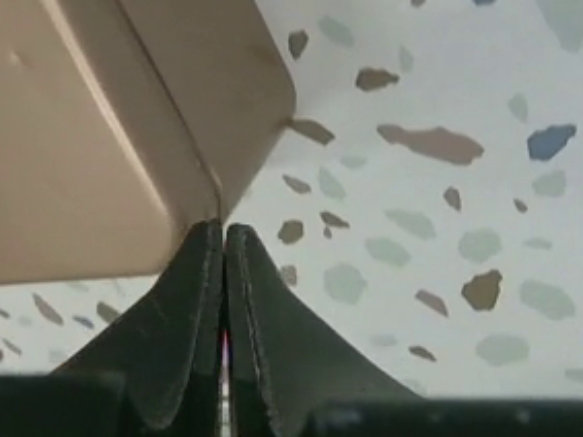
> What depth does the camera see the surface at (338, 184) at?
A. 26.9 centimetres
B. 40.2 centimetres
A.
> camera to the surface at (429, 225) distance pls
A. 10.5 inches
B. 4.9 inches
A.
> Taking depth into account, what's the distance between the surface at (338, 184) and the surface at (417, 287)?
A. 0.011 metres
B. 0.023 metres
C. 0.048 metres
C.
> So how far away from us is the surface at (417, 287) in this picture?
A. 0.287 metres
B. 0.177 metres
A.
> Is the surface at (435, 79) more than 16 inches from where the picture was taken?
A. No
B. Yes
A.
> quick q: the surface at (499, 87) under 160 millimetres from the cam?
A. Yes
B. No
B.
